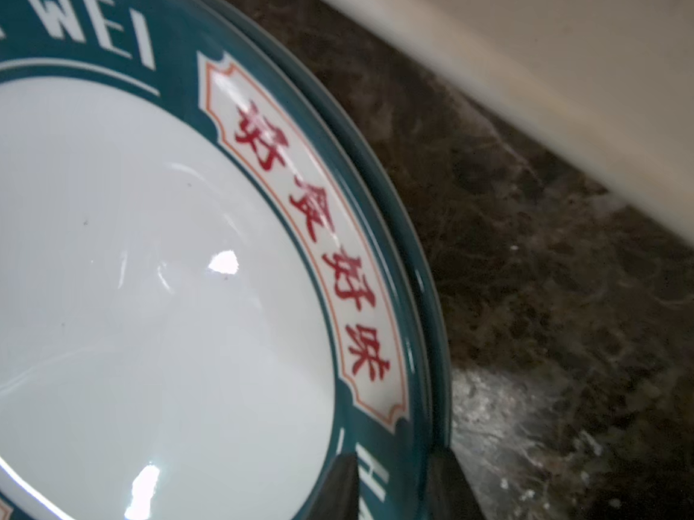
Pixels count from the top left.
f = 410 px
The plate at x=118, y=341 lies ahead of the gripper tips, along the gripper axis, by 1.3 inches.
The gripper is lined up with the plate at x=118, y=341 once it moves 3.2 inches to the left and 0.3 inches up.
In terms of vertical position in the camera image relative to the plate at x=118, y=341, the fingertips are further down.
